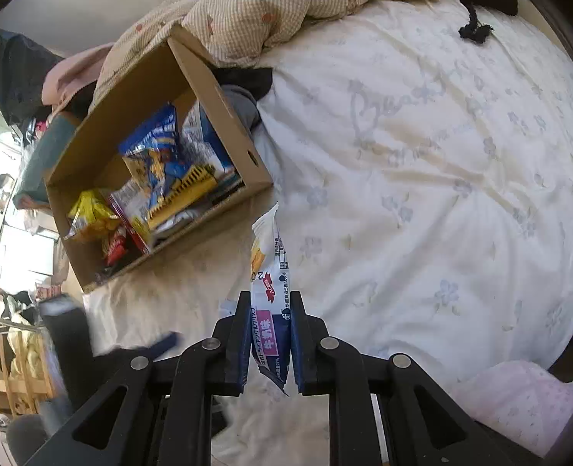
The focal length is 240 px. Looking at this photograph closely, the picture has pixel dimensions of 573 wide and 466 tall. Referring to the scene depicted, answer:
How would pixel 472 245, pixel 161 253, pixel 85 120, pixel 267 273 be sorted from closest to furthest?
pixel 267 273 < pixel 472 245 < pixel 85 120 < pixel 161 253

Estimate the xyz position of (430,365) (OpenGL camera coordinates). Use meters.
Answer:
(0.120, -0.105, -0.145)

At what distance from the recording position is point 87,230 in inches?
8.74

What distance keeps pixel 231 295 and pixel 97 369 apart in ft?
0.55

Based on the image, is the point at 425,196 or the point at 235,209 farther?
the point at 235,209

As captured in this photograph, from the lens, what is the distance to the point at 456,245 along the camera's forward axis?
0.527ft

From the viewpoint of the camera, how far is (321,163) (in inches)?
9.13

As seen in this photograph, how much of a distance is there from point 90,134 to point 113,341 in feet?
1.05

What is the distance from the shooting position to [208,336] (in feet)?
0.76

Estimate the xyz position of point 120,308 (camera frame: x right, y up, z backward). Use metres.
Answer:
(-0.259, -0.119, -0.292)

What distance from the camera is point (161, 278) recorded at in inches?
11.04

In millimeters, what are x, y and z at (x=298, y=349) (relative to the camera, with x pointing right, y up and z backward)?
(5, -42, -78)

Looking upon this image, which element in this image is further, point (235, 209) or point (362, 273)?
point (235, 209)

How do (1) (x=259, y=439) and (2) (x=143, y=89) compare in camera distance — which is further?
(2) (x=143, y=89)

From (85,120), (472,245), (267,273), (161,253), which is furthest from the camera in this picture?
(161,253)

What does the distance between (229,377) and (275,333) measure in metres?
0.03

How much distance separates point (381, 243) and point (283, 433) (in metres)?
0.20

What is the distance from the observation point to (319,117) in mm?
246

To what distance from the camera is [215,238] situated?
26.4 centimetres

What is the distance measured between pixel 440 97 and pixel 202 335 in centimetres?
37.8

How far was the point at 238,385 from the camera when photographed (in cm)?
6.2

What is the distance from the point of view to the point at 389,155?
0.670 ft

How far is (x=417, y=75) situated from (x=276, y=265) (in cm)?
28.2
